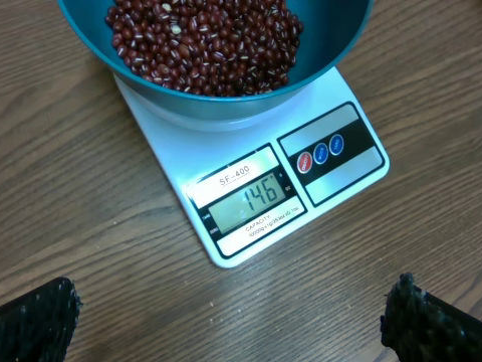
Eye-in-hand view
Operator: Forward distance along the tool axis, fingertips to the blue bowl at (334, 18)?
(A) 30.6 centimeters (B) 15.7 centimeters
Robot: (B)
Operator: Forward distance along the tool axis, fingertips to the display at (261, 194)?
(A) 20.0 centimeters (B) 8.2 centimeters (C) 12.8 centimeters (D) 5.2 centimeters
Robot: (C)
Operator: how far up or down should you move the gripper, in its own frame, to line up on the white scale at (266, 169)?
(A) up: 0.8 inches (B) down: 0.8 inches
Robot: (B)
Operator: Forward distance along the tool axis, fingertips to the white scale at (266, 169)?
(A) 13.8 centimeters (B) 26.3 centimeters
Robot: (A)
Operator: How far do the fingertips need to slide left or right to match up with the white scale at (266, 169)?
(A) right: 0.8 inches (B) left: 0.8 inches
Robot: (A)
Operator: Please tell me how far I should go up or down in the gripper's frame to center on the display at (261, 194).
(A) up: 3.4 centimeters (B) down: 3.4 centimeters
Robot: (B)
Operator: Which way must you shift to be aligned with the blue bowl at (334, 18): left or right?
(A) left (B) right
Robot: (B)
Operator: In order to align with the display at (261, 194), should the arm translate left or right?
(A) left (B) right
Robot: (B)
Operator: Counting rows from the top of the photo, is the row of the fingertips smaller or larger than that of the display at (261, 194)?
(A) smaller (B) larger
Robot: (B)
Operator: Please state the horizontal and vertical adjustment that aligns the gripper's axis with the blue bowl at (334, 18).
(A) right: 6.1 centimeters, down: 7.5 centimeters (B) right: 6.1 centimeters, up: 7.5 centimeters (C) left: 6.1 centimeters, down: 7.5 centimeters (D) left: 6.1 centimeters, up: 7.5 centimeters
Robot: (B)
